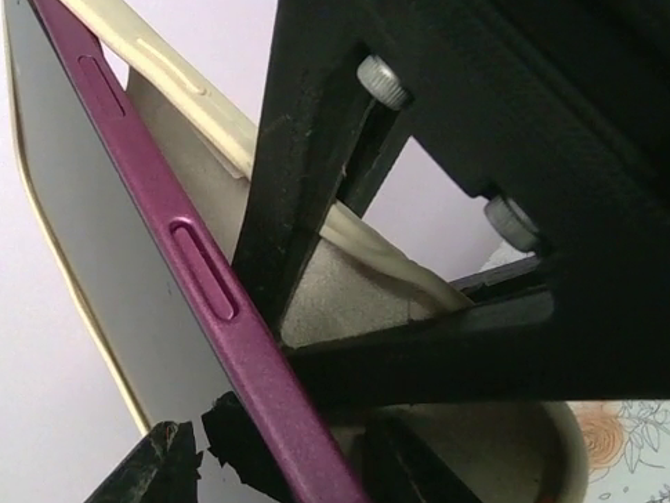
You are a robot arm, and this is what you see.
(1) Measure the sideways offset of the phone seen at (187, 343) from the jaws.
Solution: It comes to 1.5cm left.
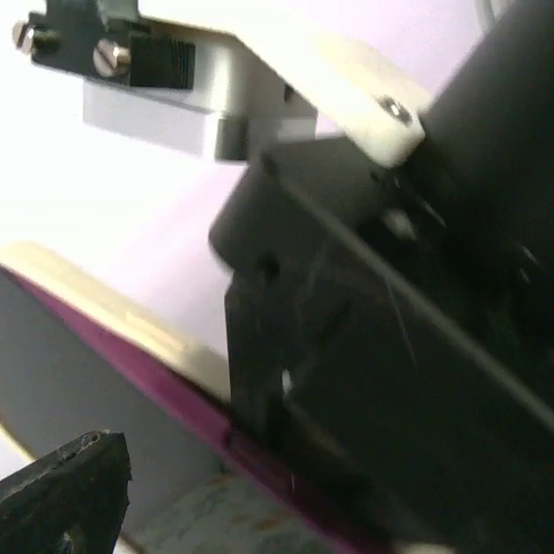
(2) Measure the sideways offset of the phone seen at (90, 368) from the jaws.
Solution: It comes to 6.6cm left.
